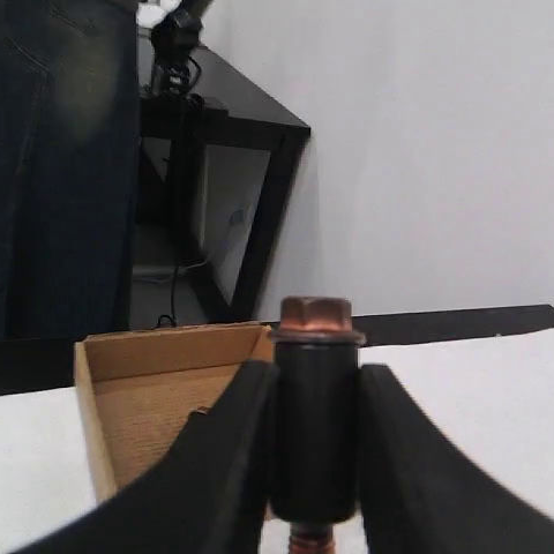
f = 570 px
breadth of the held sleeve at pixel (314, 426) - 0.015 metres
